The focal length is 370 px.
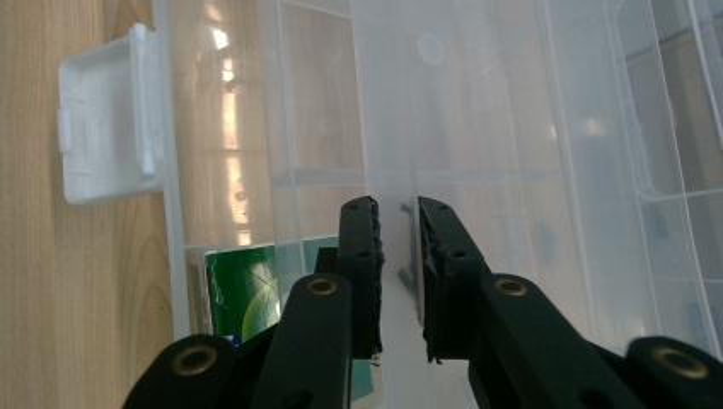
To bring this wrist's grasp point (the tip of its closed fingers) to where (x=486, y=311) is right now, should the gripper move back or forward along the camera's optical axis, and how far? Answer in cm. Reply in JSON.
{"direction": "back", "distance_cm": 4.6}

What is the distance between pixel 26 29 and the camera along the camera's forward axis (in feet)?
0.676

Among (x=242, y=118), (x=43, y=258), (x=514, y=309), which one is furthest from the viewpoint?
(x=242, y=118)

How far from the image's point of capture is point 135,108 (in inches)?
5.59

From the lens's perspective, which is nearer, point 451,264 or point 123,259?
point 451,264

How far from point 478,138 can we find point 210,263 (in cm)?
13.9

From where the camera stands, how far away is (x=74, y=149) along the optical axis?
6.53 inches

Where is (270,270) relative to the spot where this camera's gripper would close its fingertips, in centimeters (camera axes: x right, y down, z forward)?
(-5.2, 2.5, 6.4)

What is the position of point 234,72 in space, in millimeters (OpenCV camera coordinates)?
(-91, -94, 265)

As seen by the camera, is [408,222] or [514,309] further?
[408,222]

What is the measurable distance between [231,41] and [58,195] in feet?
0.487

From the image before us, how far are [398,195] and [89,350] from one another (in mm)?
200

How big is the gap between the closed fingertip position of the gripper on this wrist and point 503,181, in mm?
100

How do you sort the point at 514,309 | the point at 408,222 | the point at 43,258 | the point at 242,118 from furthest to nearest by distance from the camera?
the point at 242,118, the point at 43,258, the point at 408,222, the point at 514,309

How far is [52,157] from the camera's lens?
203 millimetres

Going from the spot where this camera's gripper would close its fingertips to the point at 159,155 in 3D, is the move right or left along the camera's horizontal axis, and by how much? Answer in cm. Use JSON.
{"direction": "left", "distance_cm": 8.6}

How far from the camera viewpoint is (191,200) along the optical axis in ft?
0.776

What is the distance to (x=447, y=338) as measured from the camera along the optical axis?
0.076 metres

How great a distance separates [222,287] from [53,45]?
17.8 cm

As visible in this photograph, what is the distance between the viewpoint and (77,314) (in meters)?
0.199

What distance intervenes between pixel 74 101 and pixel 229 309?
0.120 meters

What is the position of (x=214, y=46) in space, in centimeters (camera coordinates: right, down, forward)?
(-10.4, -11.1, 26.0)

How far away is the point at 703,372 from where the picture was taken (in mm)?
53

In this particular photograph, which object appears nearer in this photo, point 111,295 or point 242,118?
point 111,295

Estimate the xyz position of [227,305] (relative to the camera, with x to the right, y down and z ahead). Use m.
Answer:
(-0.059, 0.045, 0.164)

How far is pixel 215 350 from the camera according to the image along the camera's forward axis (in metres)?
0.058

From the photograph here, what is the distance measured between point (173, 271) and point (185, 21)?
19.5cm
